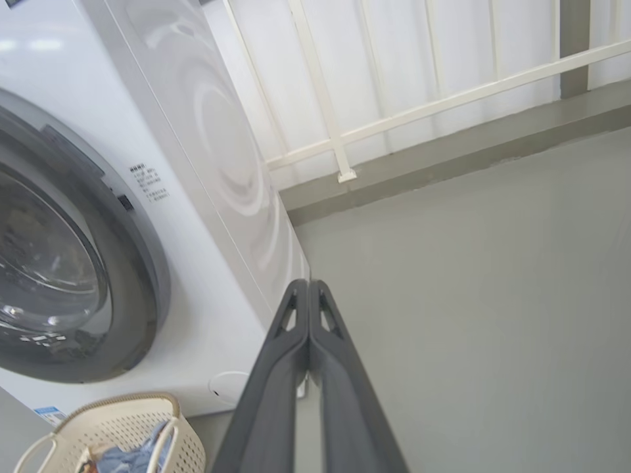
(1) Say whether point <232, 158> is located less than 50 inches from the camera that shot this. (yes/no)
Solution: Yes
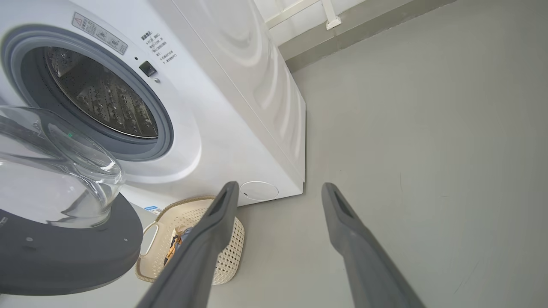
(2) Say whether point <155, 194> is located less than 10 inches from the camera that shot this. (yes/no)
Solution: No
